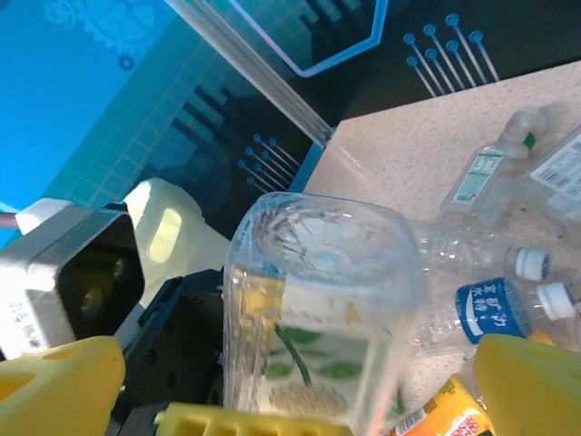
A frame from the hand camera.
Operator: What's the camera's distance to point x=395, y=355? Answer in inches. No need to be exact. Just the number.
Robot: 4
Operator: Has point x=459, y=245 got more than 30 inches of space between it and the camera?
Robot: No
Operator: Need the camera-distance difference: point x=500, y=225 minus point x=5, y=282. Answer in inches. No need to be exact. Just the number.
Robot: 13
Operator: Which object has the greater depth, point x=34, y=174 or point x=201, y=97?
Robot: point x=201, y=97
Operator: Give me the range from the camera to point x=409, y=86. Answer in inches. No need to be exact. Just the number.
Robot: 26
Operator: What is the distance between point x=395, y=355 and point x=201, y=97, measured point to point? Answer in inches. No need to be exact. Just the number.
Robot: 29
